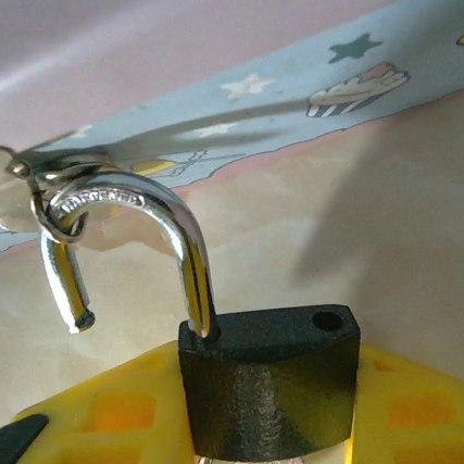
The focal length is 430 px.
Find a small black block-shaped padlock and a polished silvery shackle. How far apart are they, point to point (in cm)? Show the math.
Small black block-shaped padlock: pixel (271, 387), depth ≈ 7.1 cm
Polished silvery shackle: pixel (114, 187), depth ≈ 6.4 cm
Gap in the image plane ≈ 4.1 cm
Depth gap = 7.1 − 6.4 = 0.7 cm
Straight-line distance = √(gap in the image plane² + depth gap²) = √(4.1² + 0.7²) = 4.2 cm
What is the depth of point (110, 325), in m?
0.114
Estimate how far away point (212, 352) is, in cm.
7.3
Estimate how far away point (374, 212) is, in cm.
9.5
